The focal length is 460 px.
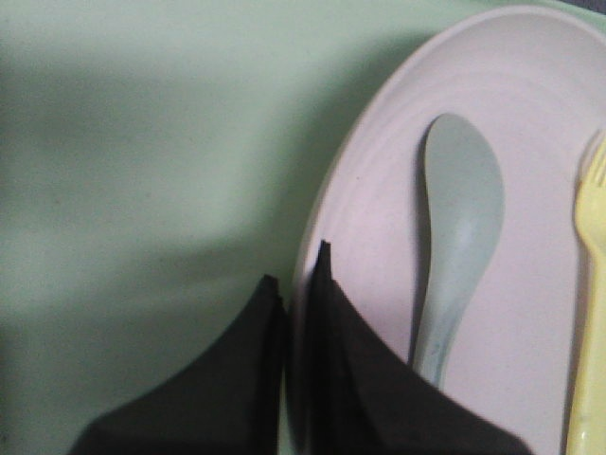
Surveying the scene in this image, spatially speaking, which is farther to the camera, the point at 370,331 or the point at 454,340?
the point at 454,340

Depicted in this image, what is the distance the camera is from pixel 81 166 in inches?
5.13

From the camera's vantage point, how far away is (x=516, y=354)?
0.197 m

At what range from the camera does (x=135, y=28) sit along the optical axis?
144 millimetres

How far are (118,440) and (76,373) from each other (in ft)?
0.265

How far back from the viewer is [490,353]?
0.625ft

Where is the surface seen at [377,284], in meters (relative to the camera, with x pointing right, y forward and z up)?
(0.026, 0.165, -0.028)

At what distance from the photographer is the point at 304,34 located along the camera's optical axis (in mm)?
176

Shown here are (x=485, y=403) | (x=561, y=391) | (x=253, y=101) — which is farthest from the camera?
(x=561, y=391)

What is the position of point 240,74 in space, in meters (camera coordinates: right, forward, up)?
(-0.022, 0.160, 0.045)

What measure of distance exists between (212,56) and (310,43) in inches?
1.61

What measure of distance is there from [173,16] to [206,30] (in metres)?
0.011

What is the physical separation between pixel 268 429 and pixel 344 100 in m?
0.129

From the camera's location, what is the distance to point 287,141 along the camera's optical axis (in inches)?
6.52

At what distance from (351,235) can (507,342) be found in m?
0.090

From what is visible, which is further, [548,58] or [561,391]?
[561,391]

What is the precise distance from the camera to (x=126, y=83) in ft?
0.459

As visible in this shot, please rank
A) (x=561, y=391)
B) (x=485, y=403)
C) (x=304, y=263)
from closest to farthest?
(x=304, y=263) → (x=485, y=403) → (x=561, y=391)

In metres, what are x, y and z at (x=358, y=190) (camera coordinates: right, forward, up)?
(0.019, 0.160, 0.006)

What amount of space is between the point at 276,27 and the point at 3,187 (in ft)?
0.338

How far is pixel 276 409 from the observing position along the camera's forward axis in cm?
10.3

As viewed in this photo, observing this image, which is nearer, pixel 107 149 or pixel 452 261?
pixel 107 149

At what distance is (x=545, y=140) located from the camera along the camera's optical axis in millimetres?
208
